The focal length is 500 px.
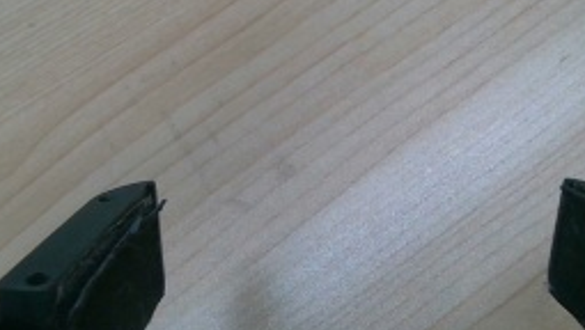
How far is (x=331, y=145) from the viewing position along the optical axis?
14.5cm

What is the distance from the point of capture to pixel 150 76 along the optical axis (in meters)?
0.163

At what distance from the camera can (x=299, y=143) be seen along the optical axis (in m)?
0.146

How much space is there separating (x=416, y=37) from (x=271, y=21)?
47 mm

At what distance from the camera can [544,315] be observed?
0.119m

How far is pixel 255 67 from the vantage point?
0.158 m

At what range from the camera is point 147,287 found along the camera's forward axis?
0.091 metres

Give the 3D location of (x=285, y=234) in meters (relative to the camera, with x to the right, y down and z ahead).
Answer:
(-0.002, 0.019, 0.137)

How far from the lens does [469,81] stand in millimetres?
145

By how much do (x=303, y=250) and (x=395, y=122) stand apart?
0.149 feet

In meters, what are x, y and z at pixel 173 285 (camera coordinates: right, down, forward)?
(-0.033, 0.033, 0.137)

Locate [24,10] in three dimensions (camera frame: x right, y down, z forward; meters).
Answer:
(-0.097, -0.056, 0.182)

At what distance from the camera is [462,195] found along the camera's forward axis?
5.24 inches

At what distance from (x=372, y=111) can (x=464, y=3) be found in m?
0.046

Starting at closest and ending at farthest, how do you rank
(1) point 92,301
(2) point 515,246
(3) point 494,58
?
1. (1) point 92,301
2. (2) point 515,246
3. (3) point 494,58

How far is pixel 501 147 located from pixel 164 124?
0.100m

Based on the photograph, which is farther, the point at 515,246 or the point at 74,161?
the point at 74,161

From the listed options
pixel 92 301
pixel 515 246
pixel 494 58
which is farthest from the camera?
pixel 494 58

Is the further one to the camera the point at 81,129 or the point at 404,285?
the point at 81,129

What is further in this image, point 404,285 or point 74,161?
point 74,161

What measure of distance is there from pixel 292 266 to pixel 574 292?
68 millimetres

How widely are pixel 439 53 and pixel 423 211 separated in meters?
0.050

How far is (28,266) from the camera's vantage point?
6.9 centimetres
